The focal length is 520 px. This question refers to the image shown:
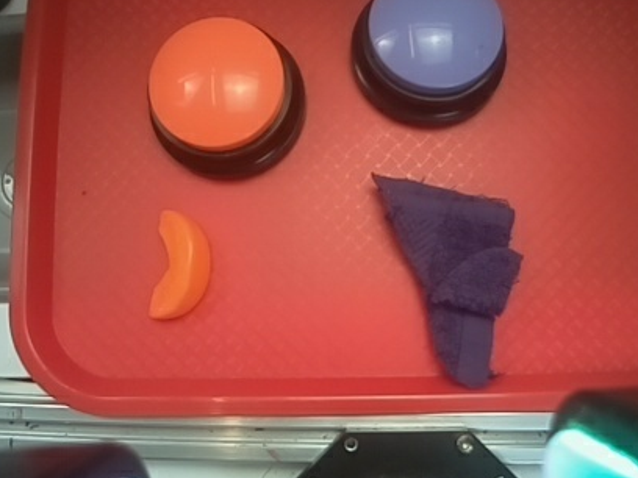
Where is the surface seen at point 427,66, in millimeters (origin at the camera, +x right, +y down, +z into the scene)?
(55, -89, 267)

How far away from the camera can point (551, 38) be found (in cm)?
30.1

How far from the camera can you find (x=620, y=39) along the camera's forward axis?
29.9cm

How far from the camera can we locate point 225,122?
269 mm

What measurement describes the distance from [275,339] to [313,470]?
7.3cm

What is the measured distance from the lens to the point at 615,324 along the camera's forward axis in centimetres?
27.3

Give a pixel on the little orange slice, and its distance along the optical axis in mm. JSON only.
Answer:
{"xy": [177, 264], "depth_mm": 280}

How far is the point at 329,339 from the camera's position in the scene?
28.1 cm

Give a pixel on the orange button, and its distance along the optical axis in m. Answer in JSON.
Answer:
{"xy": [219, 83], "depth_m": 0.270}

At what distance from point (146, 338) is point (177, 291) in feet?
0.12

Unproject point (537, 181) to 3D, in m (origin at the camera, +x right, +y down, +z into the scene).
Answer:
(0.123, -0.033, 0.288)

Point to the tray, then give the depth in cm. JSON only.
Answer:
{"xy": [618, 142], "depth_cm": 28.9}

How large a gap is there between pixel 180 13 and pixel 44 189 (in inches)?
5.09

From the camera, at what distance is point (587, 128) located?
0.29m

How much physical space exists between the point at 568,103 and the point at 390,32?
11.3 cm

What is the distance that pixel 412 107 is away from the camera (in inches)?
11.12

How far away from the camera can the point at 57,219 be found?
0.30m
